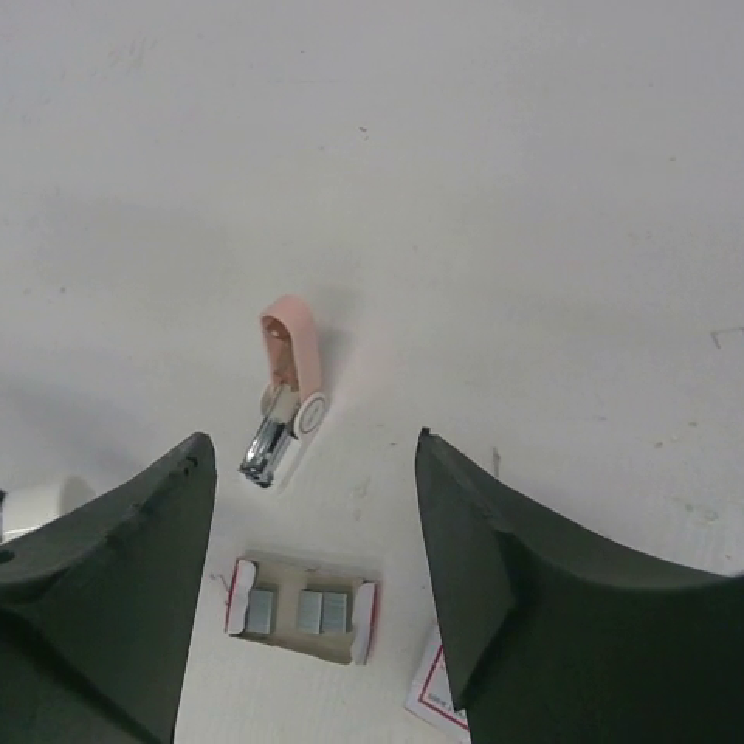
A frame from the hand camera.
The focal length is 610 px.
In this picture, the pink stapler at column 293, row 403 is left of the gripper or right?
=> left
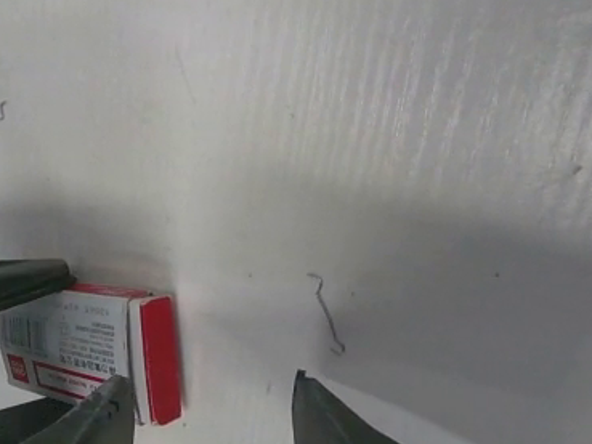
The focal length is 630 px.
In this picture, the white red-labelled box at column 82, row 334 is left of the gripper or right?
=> left
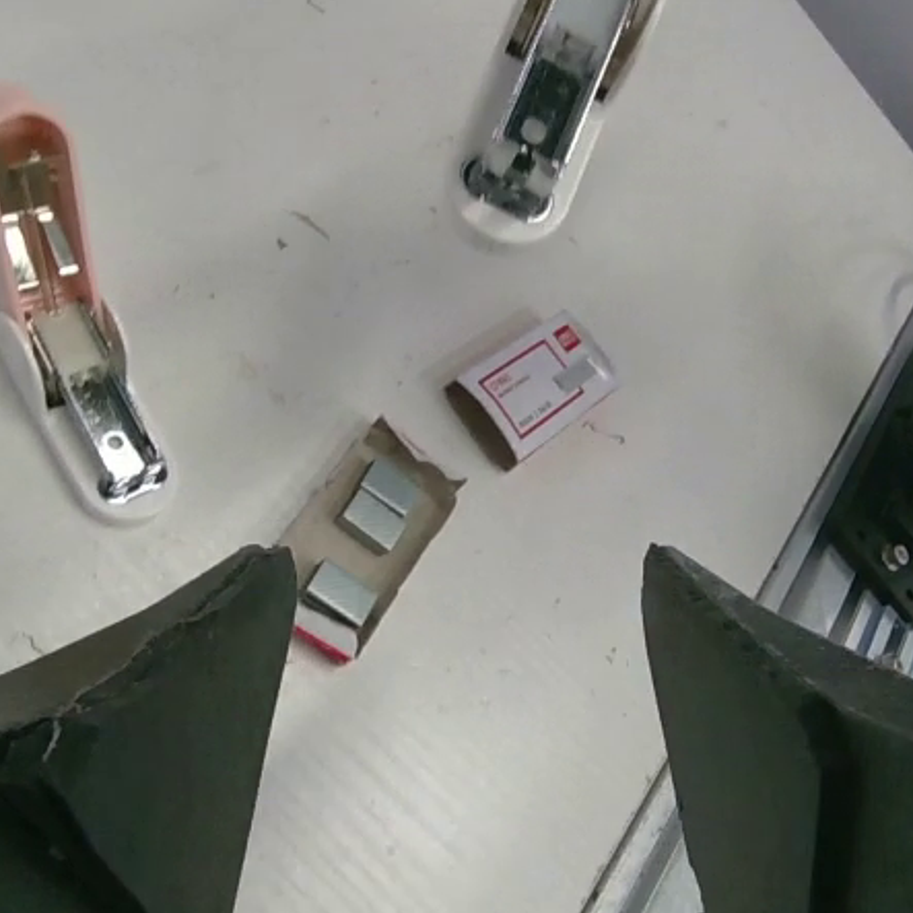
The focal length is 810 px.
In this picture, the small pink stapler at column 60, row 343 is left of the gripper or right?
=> left
